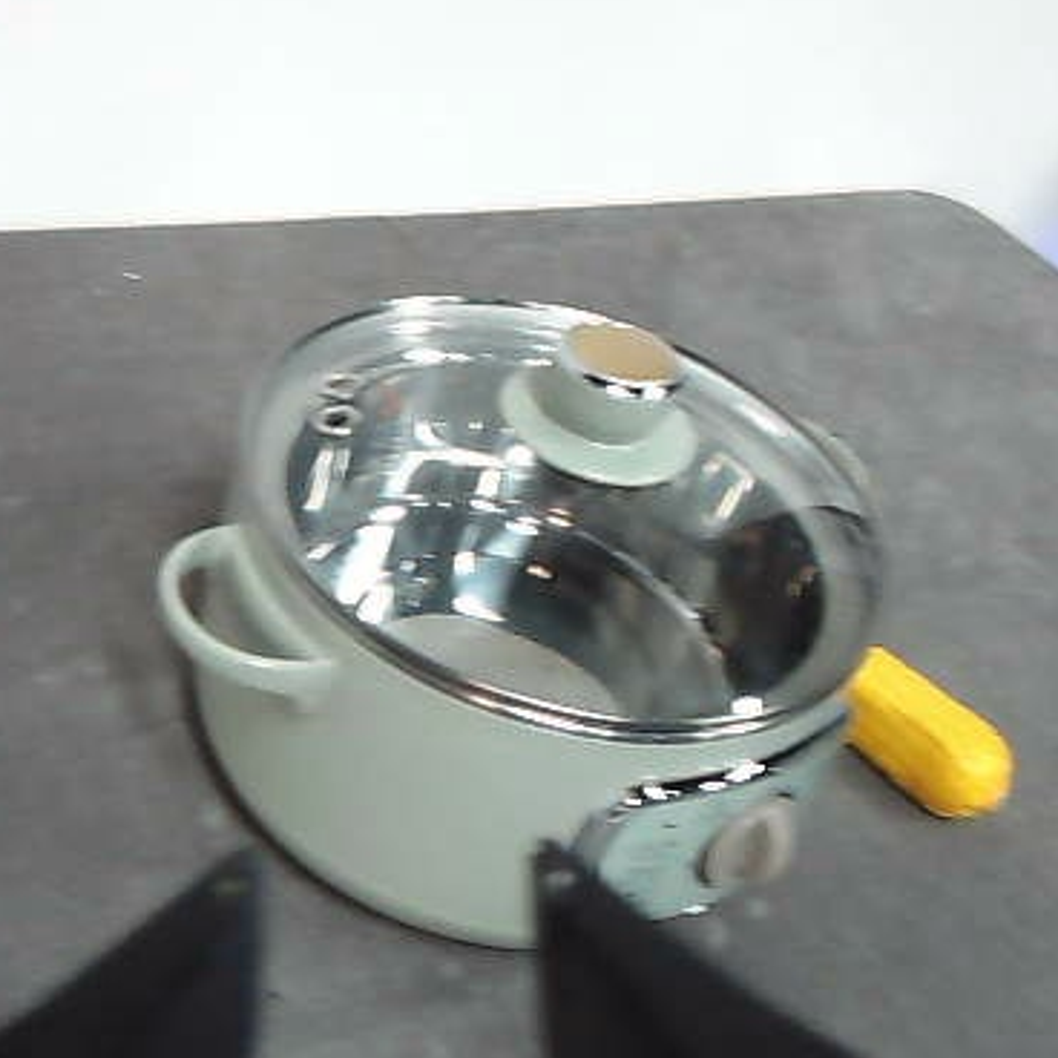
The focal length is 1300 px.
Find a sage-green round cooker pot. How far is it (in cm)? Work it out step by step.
Position in the image: (406, 780)
Endpoints: (237, 477), (815, 781)
Size in pixels = sqrt((815 - 237)**2 + (781 - 477)**2) = 653 px
Physical size ~ 21.5 cm
Distance = focal length * physical size / size in pixels = 1300 * 21.5 / 653 = 42.8 cm
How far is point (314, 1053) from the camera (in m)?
0.44
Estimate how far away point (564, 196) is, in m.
0.98
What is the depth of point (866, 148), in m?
1.09
